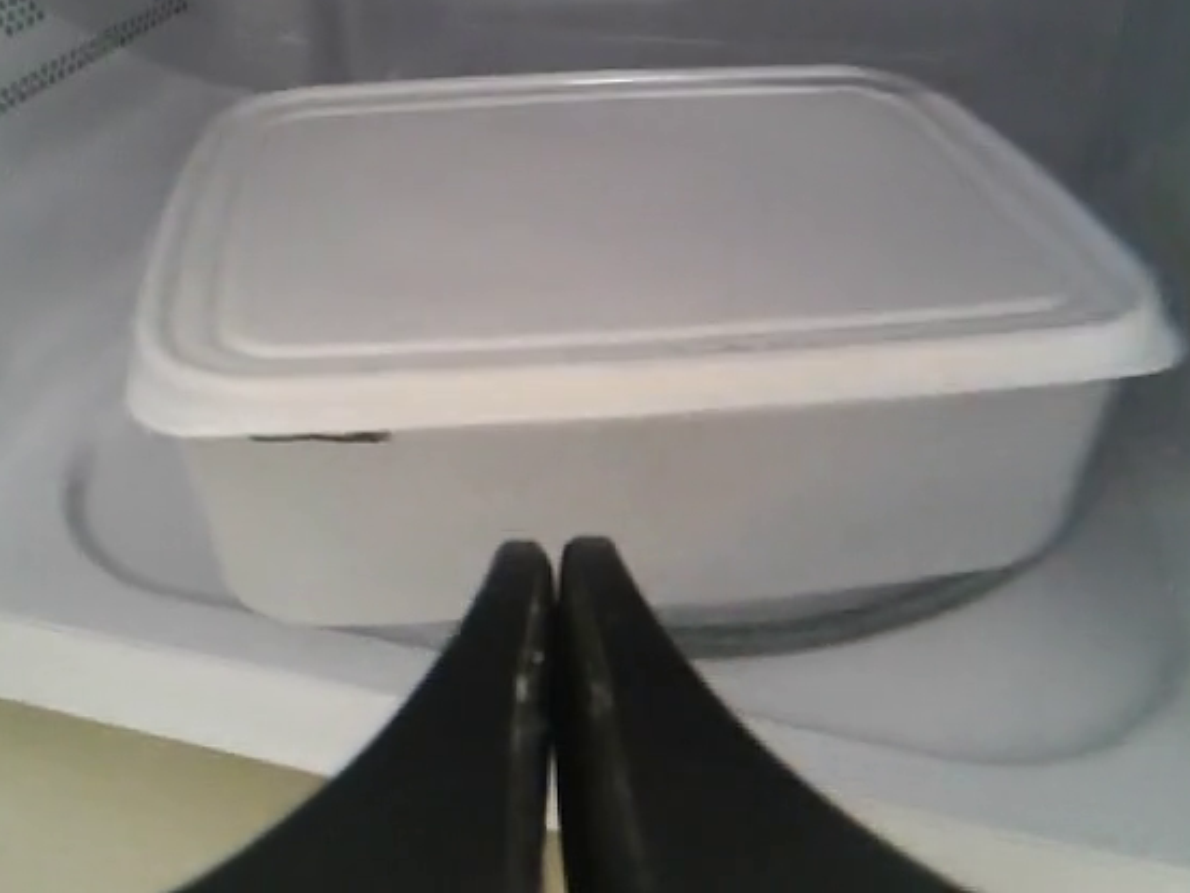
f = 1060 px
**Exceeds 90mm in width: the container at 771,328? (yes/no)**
yes

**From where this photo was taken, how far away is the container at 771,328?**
Close to 0.196m.

